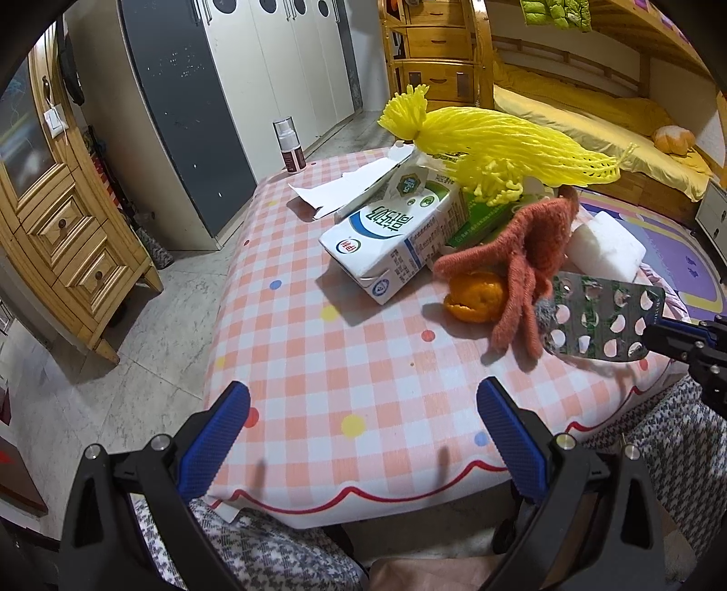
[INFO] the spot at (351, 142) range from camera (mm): 1661
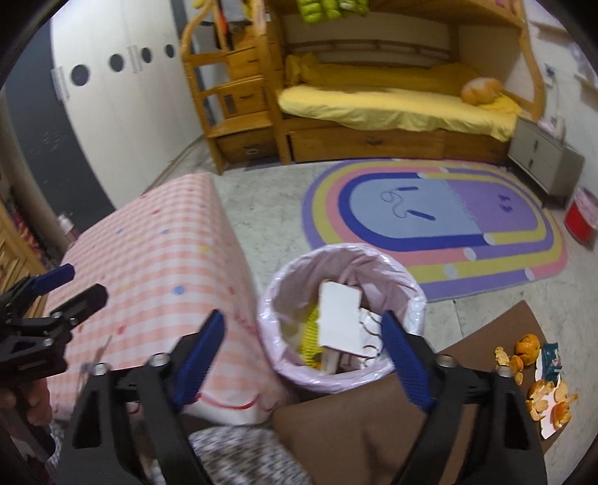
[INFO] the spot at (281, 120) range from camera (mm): 1100
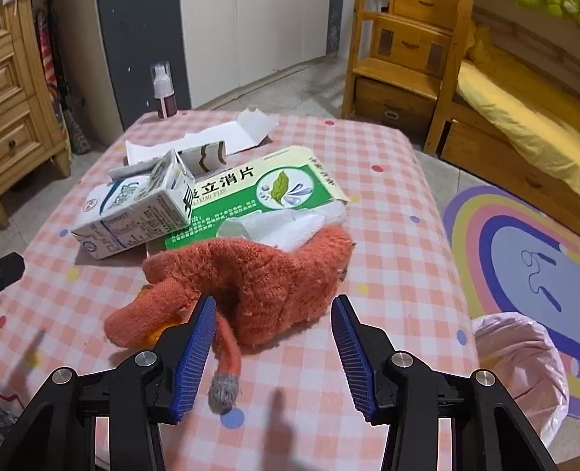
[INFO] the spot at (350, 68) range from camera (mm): 1159
